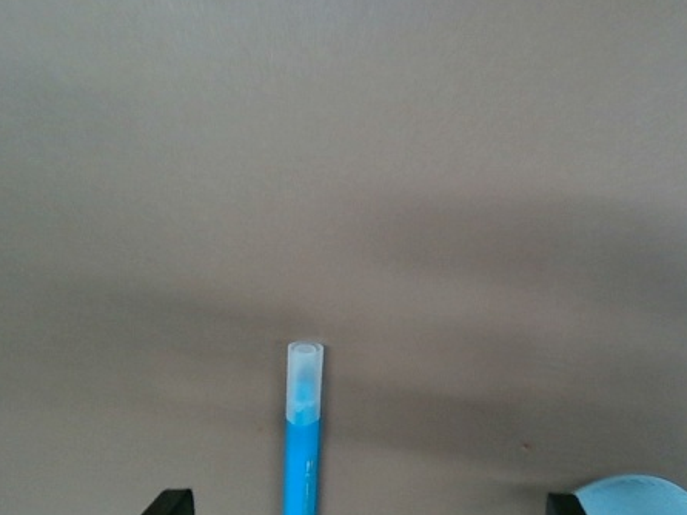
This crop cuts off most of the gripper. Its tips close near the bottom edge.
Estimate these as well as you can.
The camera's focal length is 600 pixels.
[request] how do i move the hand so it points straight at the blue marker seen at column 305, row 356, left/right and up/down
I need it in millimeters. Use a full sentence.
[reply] Along its own axes, the gripper should go toward the blue marker seen at column 305, row 356 by 37 millimetres left and 19 millimetres up.
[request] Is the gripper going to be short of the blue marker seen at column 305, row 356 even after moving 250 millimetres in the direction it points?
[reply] no
